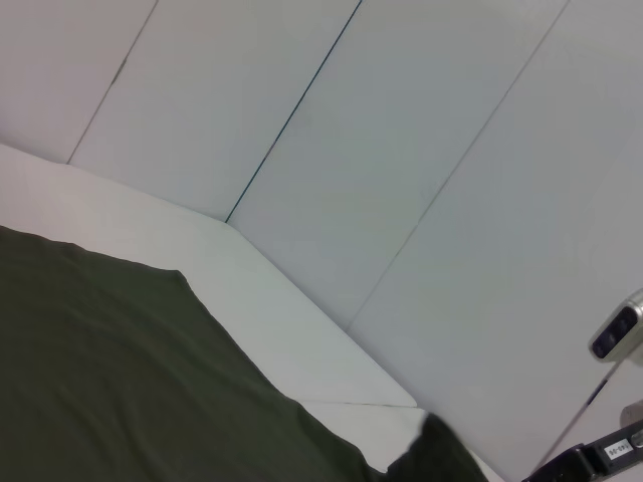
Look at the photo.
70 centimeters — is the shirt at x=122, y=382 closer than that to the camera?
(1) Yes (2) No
1
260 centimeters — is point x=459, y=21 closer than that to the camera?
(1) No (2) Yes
2
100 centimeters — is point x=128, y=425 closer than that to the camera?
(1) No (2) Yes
2
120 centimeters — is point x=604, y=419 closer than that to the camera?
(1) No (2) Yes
2
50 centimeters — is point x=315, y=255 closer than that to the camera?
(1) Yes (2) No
2
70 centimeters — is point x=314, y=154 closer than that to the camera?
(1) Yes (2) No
2
